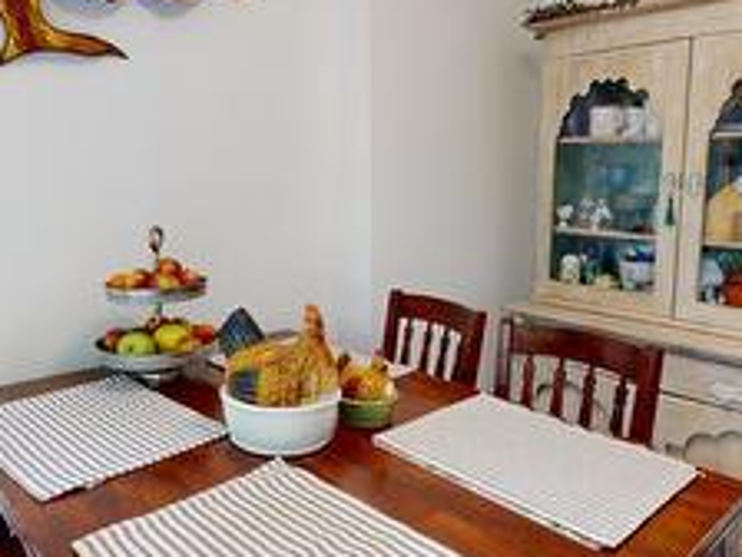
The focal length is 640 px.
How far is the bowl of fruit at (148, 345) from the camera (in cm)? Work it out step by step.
Edges: (101, 363), (217, 333)
Physical size ≈ 25.8 cm
Size in the image = √((217 − 101)² + (363 − 333)²) = 120 px
Depth = focal length × physical size / size in the image = 640 × 25.8 / 120 = 137.6 cm
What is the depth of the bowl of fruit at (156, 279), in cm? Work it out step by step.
Edges: (104, 281), (208, 277)
Physical size ≈ 22.3 cm
Size in the image = √((208 − 104)² + (281 − 277)²) = 104 px
Depth = focal length × physical size / size in the image = 640 × 22.3 / 104 = 137.2 cm
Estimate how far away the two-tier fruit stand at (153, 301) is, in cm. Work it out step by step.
Edges: (103, 363), (202, 272)
Physical size ≈ 28.8 cm
Size in the image = √((202 − 103)² + (363 − 272)²) = 134 px
Depth = focal length × physical size / size in the image = 640 × 28.8 / 134 = 137.6 cm
